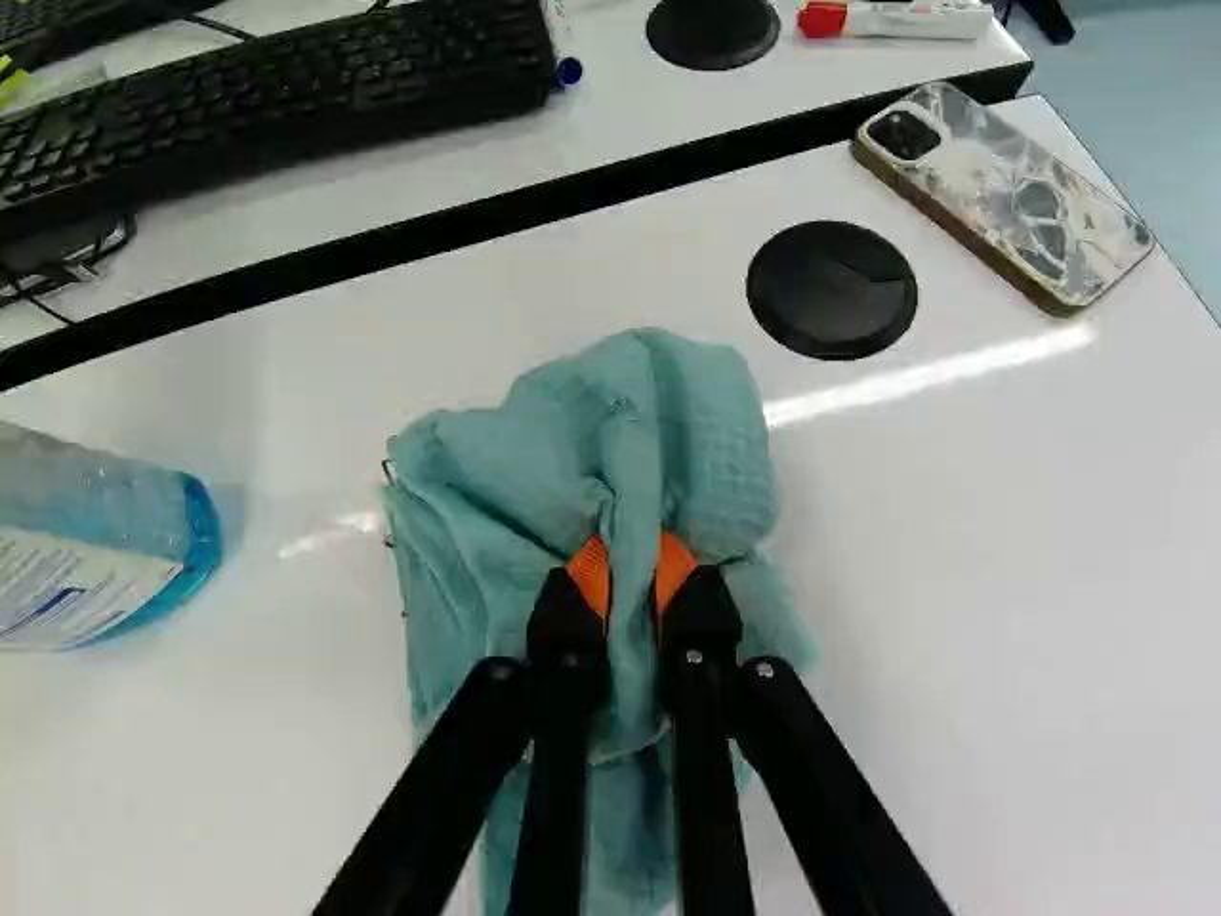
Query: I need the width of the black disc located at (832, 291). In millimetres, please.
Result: About 91 mm
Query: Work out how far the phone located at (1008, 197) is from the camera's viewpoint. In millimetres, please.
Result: About 249 mm
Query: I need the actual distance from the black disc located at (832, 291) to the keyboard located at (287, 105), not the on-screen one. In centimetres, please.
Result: About 34.3 cm
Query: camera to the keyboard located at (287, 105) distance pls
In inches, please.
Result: About 10.6 in
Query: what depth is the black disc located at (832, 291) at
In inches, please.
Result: About 9.7 in
